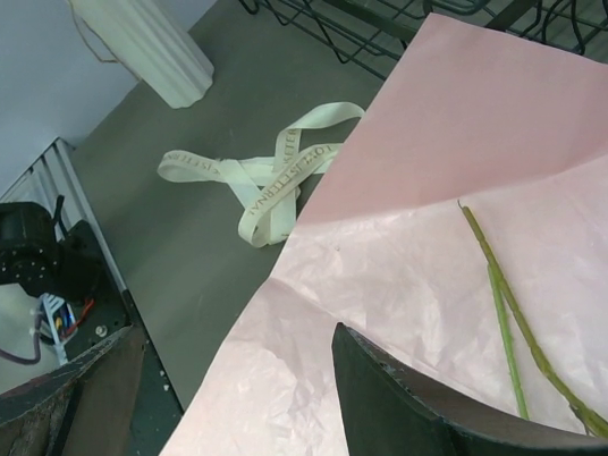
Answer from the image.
### Which lies nearer to the arm's fingertips, the cream ribbon or the paper at 489,116? Use a full sentence.
Given the cream ribbon and the paper at 489,116, the closer one to the gripper is the paper.

